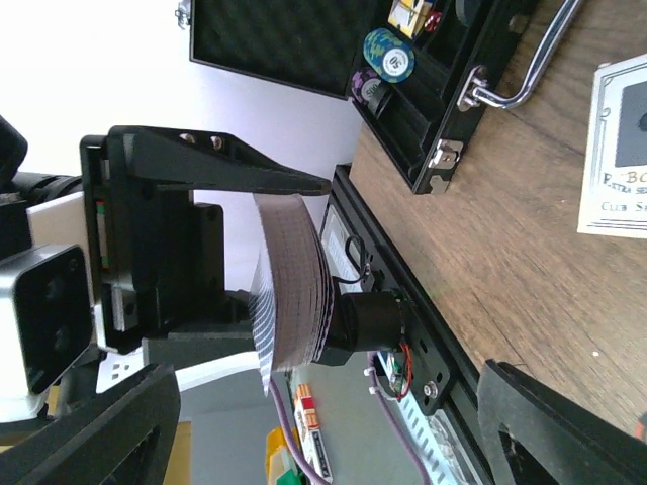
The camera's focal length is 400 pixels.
**19 centimeters: is the spot at pixel 466,363 farther than that from the camera?**
Yes

**What is the depth value of the spot at pixel 542,424? Answer in centimeters.**
From the lens, the spot at pixel 542,424 is about 6.7 centimeters away.

**How much farther than the spot at pixel 603,75 is the spot at pixel 483,297 from the camera? Answer in centimeters.**
The depth gap between the spot at pixel 603,75 and the farther spot at pixel 483,297 is 11.2 centimeters.

**How far away from the viewer does the spot at pixel 398,197 sit? Answer in centimeters.**
The distance between the lens and the spot at pixel 398,197 is 45.4 centimeters.

**Please report the distance between the lens and the spot at pixel 219,24. Answer in centimeters.**
By my estimate, the spot at pixel 219,24 is 46.5 centimeters from the camera.

**How far is the spot at pixel 264,148 from where the picture was taken? Answer in centimeters.**
From where the picture was taken, the spot at pixel 264,148 is about 60.1 centimeters away.

